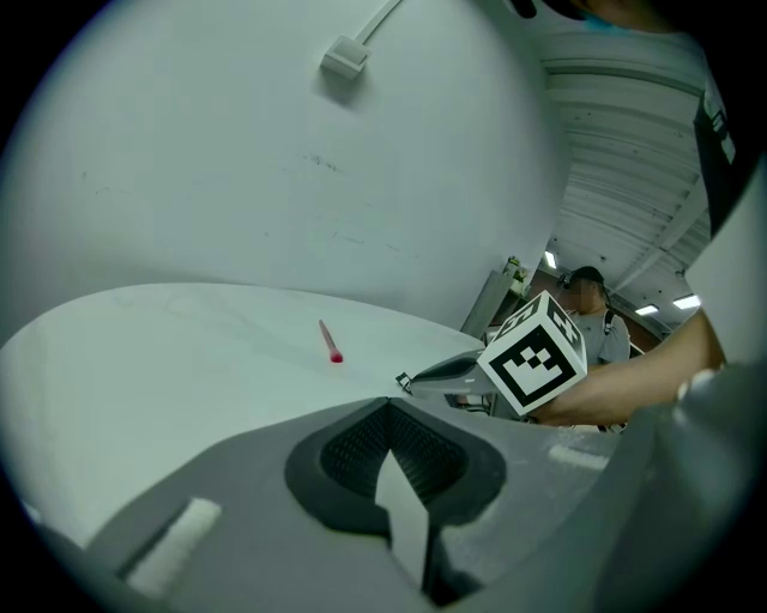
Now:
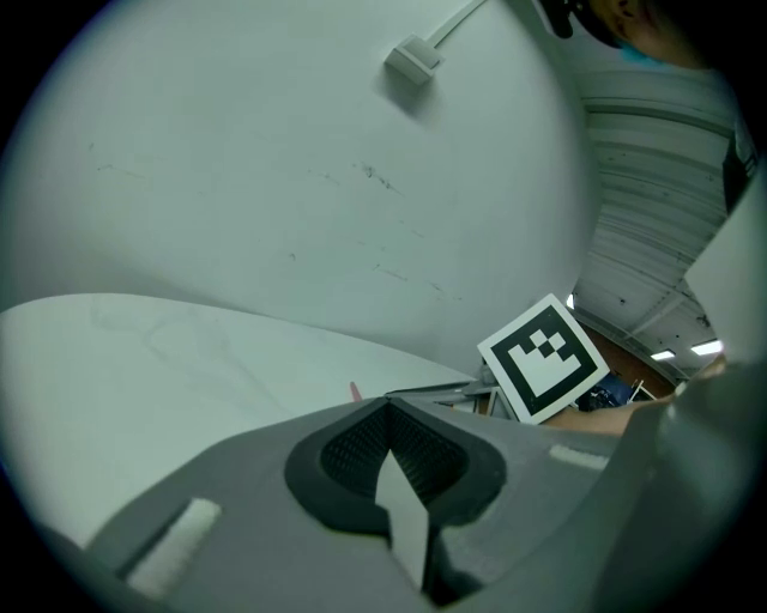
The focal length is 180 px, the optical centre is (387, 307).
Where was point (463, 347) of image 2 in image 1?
[430, 299]
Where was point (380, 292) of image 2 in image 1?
[342, 255]
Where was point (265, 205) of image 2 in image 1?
[241, 199]
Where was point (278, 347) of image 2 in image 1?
[264, 303]
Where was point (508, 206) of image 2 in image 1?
[455, 169]
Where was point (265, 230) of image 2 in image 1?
[244, 218]
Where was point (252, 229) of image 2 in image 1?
[234, 219]
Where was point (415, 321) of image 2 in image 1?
[378, 278]
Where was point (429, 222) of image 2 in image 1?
[375, 192]
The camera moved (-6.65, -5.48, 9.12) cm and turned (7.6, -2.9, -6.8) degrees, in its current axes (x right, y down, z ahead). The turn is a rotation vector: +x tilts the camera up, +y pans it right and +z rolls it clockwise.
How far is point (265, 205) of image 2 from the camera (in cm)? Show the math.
Match in image 1: (241, 199)
Lens distortion: too large to triangulate
Depth by eye ≈ 22.7 cm
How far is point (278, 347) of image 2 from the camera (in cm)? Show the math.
Match in image 1: (264, 303)
Lens distortion: too large to triangulate
Depth by eye ≈ 25.1 cm
